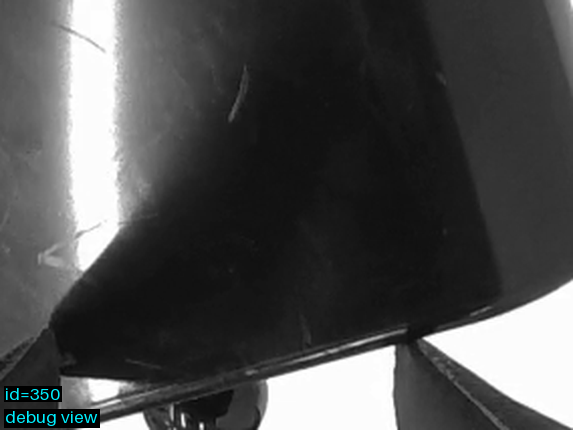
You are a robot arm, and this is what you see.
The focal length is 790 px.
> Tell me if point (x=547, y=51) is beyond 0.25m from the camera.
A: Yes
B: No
B
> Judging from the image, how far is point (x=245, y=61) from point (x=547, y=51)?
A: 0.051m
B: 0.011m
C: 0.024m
A
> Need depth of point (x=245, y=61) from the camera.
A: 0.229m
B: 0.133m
B
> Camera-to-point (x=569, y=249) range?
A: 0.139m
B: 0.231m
A
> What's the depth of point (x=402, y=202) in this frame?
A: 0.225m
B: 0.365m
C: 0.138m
C
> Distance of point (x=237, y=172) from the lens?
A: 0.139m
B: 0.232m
A
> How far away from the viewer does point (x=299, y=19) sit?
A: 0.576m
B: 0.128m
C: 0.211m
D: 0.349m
B
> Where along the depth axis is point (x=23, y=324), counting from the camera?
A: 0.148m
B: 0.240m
A
